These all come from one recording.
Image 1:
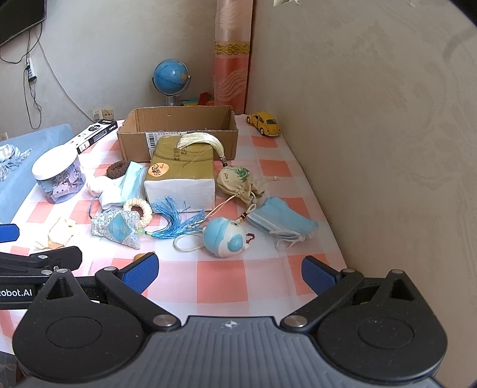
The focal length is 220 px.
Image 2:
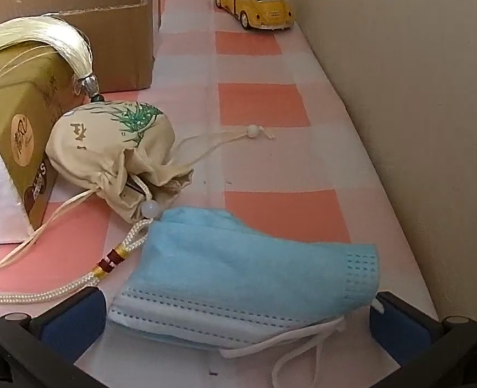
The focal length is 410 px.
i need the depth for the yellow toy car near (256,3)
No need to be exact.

~0.36 m

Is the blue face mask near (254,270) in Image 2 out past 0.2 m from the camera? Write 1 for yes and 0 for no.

0

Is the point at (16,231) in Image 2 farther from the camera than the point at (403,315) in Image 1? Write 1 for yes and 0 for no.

1

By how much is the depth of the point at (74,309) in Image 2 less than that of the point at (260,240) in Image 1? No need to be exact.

0.18 m

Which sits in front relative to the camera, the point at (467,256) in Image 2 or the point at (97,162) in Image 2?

The point at (467,256) in Image 2

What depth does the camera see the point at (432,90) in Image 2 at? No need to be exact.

~0.17 m

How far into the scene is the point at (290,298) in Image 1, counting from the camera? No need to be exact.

~0.23 m

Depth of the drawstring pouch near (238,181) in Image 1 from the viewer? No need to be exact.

~0.34 m

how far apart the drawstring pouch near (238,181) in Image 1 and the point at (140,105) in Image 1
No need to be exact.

~1.26 m

